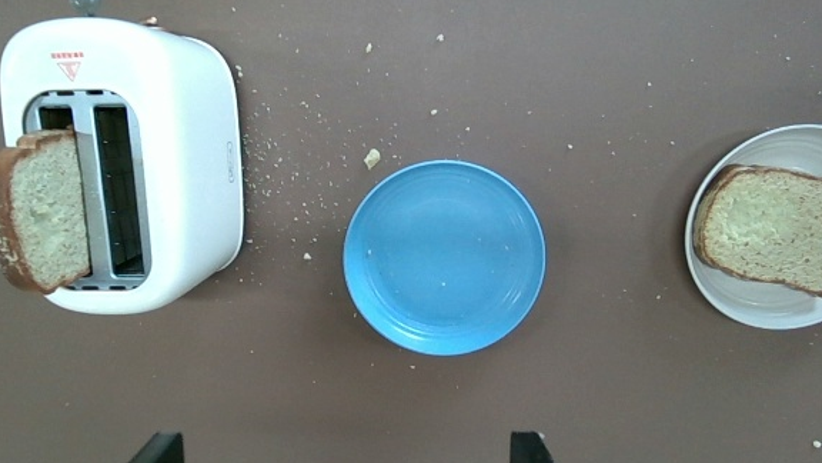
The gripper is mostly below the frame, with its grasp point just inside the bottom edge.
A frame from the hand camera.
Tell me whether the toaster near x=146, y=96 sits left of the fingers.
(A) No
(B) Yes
(B)
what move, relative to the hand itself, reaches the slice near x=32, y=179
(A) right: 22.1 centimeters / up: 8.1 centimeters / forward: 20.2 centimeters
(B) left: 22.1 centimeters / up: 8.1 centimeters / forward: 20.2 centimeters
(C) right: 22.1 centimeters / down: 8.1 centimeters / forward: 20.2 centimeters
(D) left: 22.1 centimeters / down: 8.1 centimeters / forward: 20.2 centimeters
(B)
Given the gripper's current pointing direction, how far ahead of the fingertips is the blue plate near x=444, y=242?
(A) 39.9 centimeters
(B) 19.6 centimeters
(A)
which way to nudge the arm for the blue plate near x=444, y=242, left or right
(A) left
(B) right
(B)
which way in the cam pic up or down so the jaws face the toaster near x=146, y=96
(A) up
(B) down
(A)
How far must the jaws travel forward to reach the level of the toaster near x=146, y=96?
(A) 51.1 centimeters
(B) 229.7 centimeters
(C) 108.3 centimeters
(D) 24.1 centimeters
(D)
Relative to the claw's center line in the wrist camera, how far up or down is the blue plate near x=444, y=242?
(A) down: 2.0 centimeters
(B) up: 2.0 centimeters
(B)
